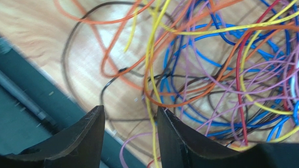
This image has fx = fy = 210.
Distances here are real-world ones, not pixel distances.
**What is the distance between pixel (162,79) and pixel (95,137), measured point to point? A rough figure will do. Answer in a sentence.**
It's about 8 cm.

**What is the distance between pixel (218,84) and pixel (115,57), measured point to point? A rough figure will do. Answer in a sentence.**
It's about 9 cm.

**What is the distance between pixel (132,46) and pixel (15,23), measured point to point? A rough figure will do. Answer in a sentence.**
It's about 10 cm.

